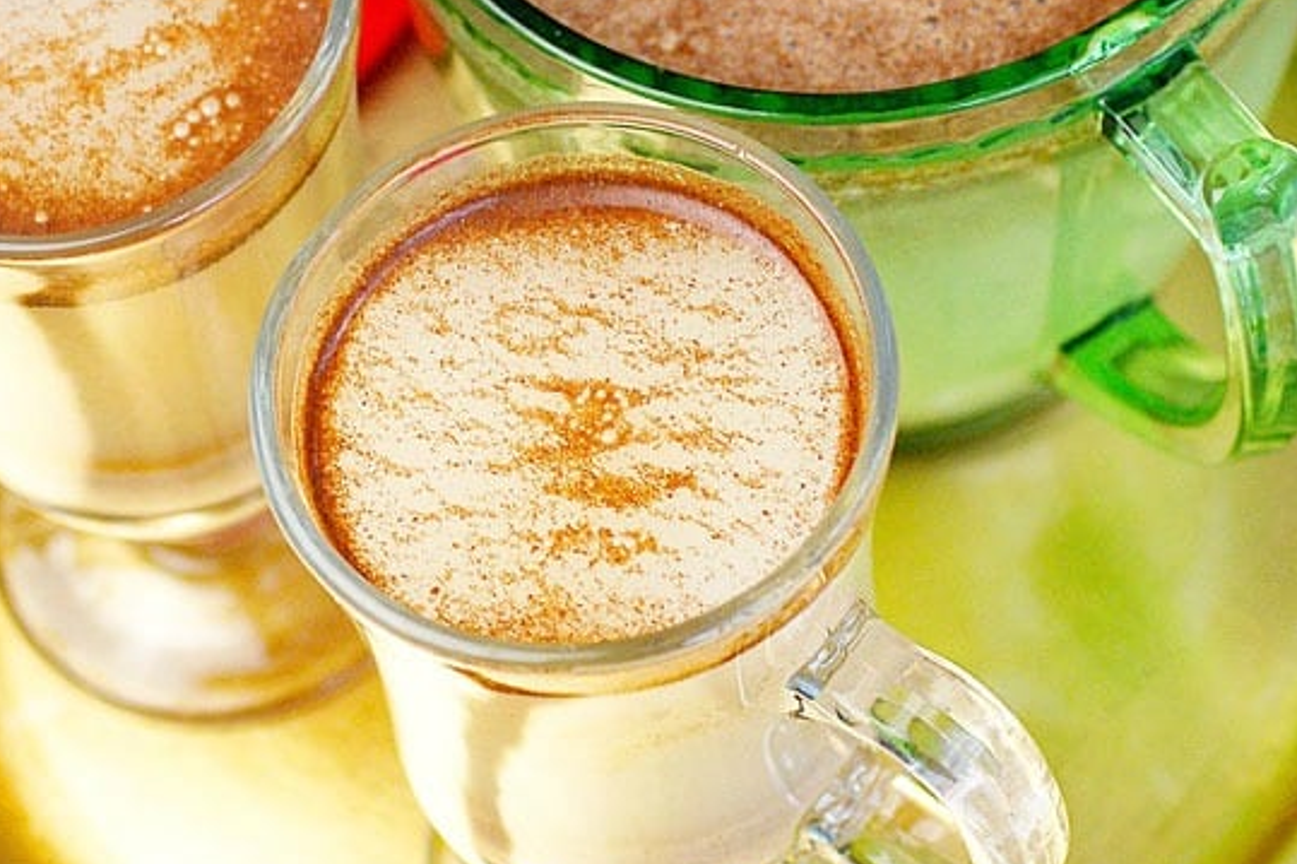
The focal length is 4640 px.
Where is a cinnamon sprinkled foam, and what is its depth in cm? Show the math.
Pixel: (581, 412)
Opposite edges: (314, 468), (848, 352)
Apparent size = sqrt((848 - 314)**2 + (468 - 352)**2) = 546 px
Real size ~ 6.5 cm
Distance from the camera = focal length * real size / apparent size = 4640 * 6.5 / 546 = 55.2 cm
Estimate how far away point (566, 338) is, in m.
0.555
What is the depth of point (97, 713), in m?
0.646
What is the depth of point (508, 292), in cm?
56.0
